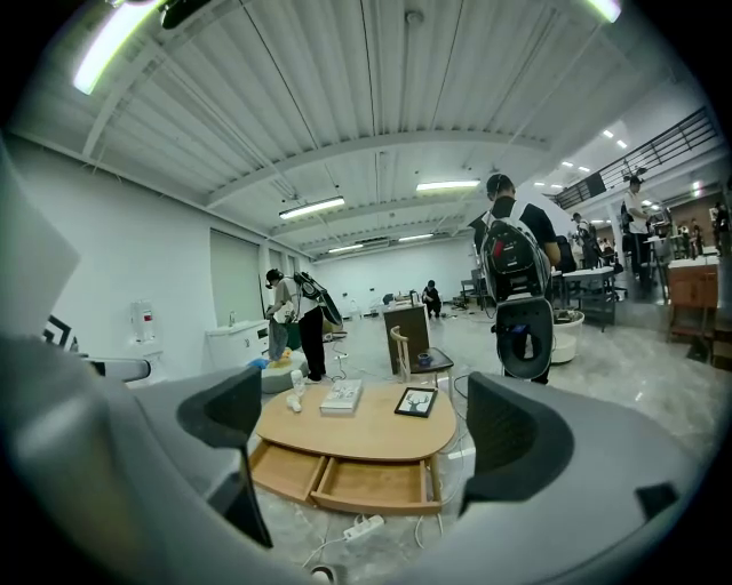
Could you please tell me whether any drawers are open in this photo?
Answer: Yes, the drawers under the wooden table are pulled open.
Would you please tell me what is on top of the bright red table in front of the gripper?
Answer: The table is light wood, not red; it holds a framed picture, a book-like white item and small white objects.
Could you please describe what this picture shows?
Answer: A fisheye view from between two gripper jaws shows a wooden table with a few items on it in a large white room where several people are standing or crouching.
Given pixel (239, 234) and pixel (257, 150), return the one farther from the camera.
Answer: Pixel (239, 234).
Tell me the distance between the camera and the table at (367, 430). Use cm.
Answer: 61 centimeters.
